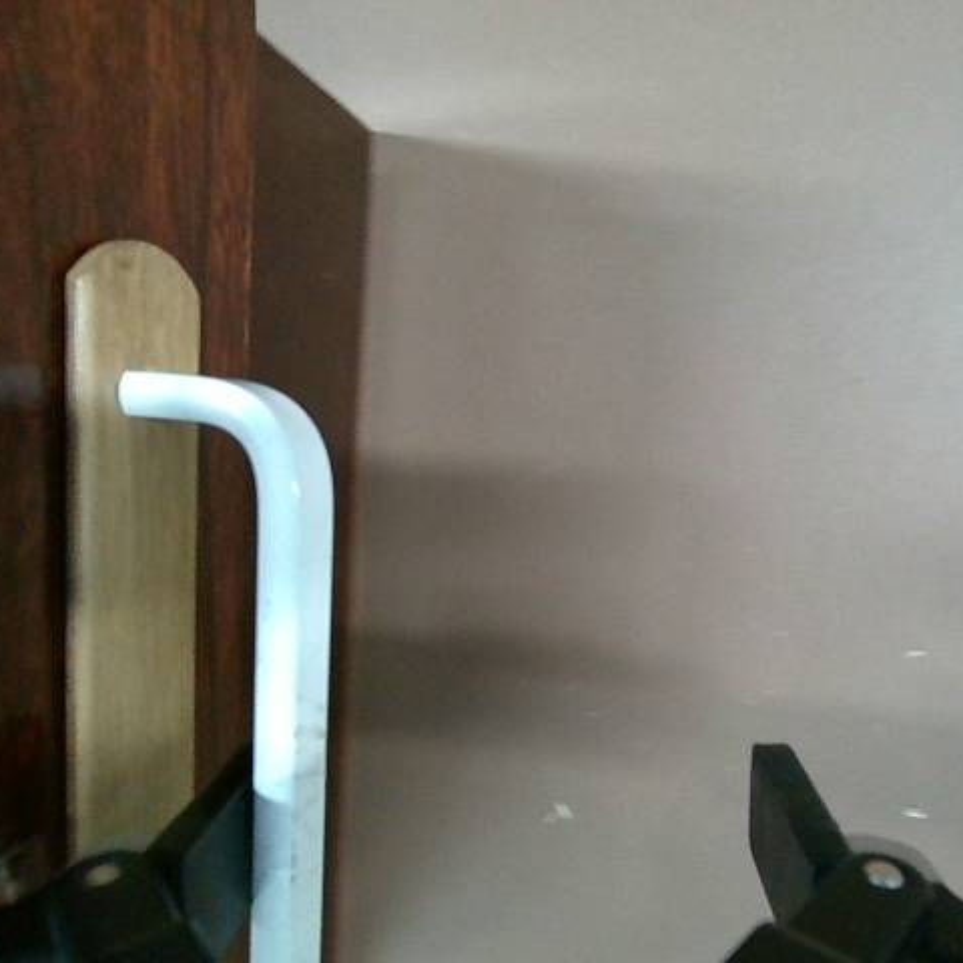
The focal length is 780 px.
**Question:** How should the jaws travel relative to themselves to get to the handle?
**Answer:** left: 3.7 cm, up: 7.6 cm, back: 3.6 cm

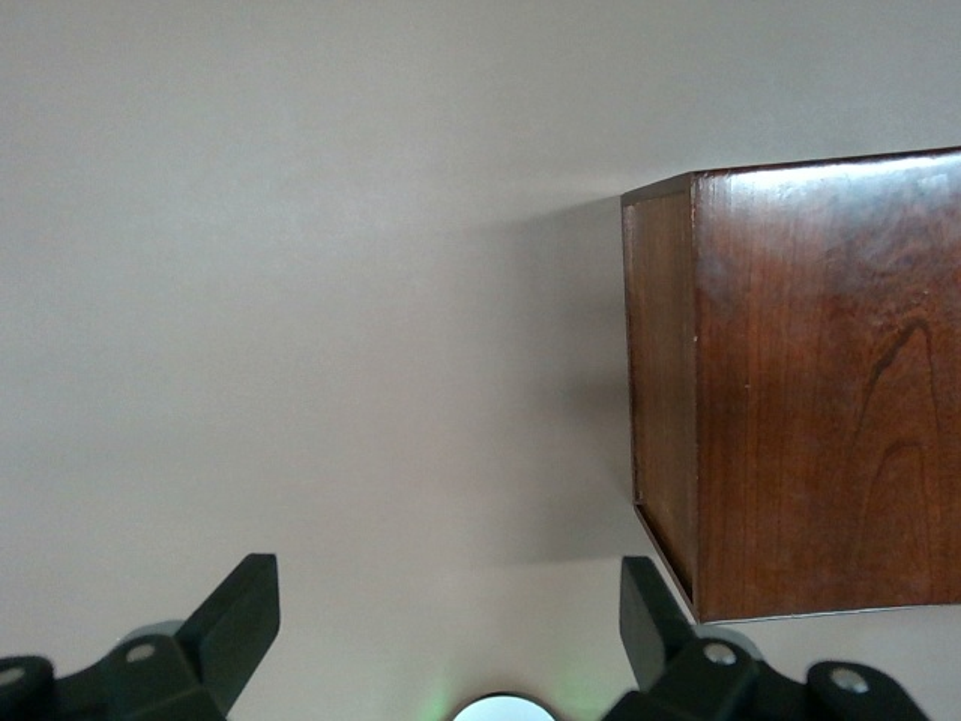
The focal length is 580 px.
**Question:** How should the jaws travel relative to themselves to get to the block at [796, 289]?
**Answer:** right: 22.6 cm, up: 9.5 cm, forward: 24.8 cm

